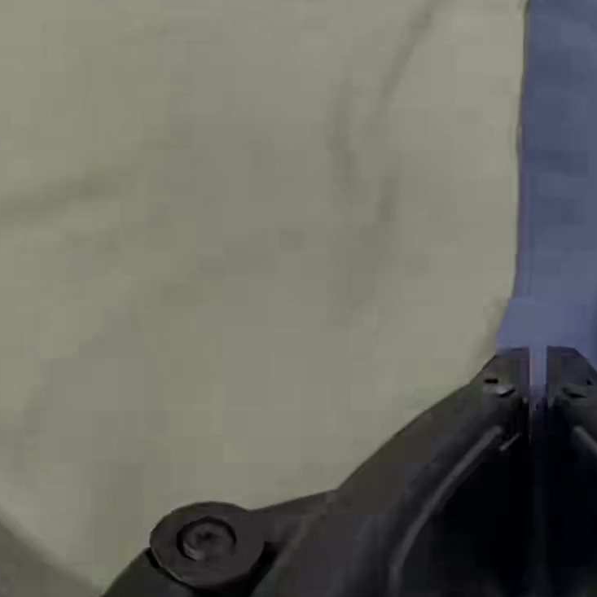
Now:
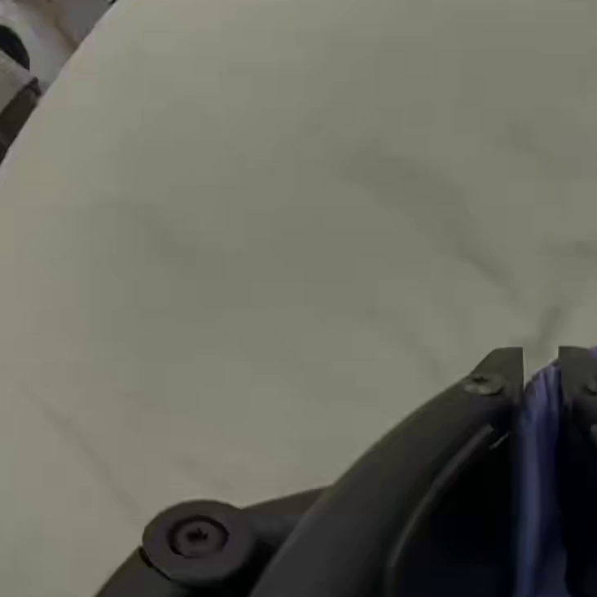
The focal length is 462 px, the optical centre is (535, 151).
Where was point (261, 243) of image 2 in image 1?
out of view
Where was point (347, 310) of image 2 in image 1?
out of view
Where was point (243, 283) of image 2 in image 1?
out of view
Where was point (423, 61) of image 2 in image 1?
out of view
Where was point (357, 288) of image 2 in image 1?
out of view
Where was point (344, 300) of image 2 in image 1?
out of view
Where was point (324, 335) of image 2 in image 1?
out of view
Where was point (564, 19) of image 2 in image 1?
out of view
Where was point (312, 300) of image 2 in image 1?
out of view
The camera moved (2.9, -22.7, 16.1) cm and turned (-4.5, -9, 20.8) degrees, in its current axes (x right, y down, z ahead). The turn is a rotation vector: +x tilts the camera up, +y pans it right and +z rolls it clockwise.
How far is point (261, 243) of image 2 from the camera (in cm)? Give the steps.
Same point in image 1: out of view, so can't triangulate
Depth ≈ 20.5 cm
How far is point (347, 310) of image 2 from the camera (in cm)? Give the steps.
Same point in image 1: out of view, so can't triangulate
Depth ≈ 17.5 cm
